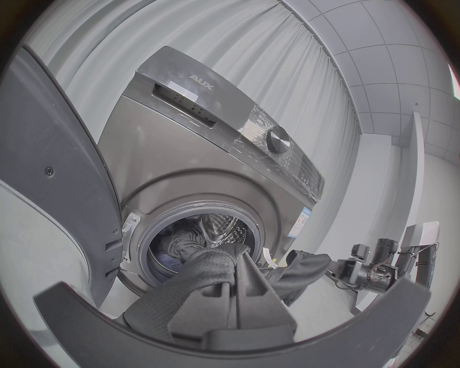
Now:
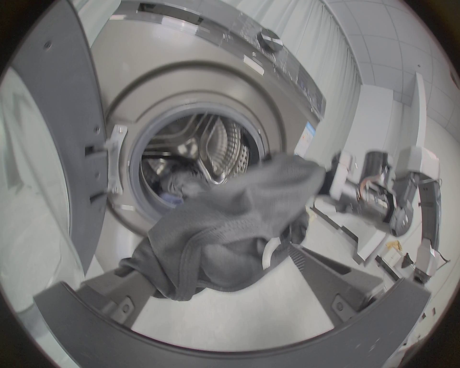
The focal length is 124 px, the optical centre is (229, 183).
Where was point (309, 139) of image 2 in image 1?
[305, 219]
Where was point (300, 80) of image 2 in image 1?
[301, 172]
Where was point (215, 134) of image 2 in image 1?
hidden
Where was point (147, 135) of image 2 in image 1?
[158, 227]
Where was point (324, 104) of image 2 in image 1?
[322, 184]
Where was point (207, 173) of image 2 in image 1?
[206, 234]
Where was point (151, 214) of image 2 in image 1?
[152, 280]
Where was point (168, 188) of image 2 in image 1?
[168, 250]
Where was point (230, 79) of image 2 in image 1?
[236, 182]
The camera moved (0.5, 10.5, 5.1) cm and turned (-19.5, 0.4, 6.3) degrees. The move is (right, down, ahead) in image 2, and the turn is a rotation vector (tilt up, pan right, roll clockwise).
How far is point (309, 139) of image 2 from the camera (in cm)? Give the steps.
Match in image 1: (305, 219)
Lens distortion: too large to triangulate
Depth ≈ 34.6 cm
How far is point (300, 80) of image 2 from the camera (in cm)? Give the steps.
Match in image 1: (301, 172)
Lens distortion: too large to triangulate
Depth ≈ 22.4 cm
